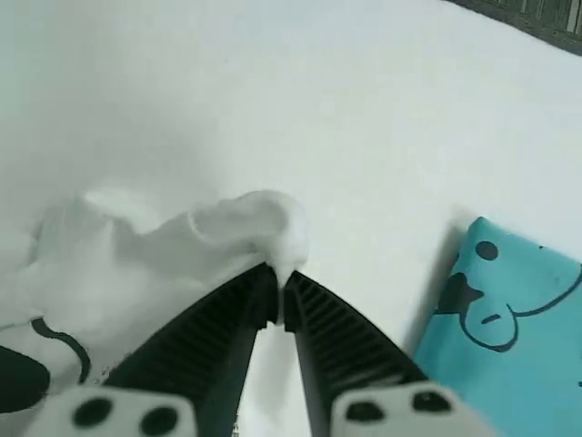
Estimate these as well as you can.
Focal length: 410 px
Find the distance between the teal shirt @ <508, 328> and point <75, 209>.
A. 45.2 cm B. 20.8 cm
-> B
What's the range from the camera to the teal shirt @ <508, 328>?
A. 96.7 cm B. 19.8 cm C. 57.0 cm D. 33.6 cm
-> B
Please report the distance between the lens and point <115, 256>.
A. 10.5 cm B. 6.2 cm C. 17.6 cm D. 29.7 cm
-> C
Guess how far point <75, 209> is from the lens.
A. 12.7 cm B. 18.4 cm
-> B
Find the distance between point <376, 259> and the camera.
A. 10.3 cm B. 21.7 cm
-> B
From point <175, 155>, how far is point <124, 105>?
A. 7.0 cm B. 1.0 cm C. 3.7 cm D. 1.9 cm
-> C
